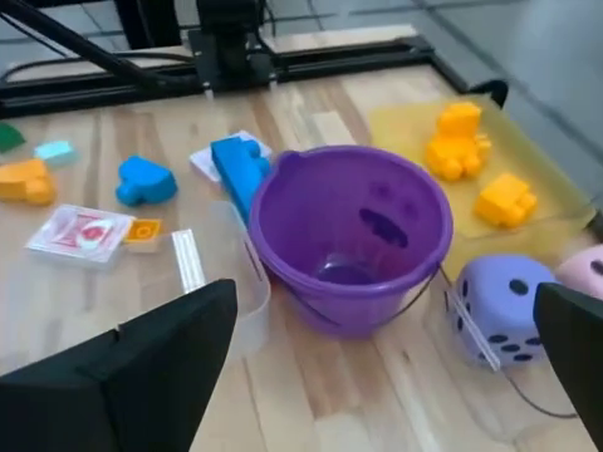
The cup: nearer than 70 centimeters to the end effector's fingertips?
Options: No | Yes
Yes

